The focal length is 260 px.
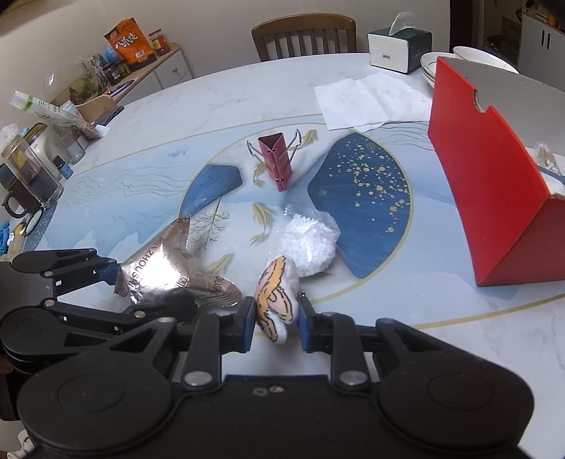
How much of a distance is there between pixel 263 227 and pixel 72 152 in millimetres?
584

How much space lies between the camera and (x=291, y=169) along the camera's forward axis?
28.1 centimetres

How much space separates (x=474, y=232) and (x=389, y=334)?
0.543 feet

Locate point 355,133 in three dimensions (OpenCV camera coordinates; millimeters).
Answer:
(96, -133, 296)

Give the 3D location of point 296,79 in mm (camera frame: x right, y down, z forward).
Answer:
(36, -301, 422)

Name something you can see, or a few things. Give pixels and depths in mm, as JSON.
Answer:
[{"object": "round table", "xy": [148, 117], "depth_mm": 492}, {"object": "red box", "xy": [494, 190], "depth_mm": 137}]

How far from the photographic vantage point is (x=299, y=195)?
0.843 feet

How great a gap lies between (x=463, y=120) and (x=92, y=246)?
0.45 m

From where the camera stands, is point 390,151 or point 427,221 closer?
point 427,221

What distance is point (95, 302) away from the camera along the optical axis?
0.24 meters

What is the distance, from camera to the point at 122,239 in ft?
0.93

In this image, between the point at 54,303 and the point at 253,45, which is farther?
the point at 253,45

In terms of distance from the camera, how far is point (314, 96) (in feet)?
1.22

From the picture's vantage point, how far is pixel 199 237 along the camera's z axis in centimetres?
25.5

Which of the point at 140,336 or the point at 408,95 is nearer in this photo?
the point at 140,336

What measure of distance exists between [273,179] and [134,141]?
0.35 metres

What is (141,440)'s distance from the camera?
0.112 ft

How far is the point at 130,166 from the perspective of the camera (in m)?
0.38
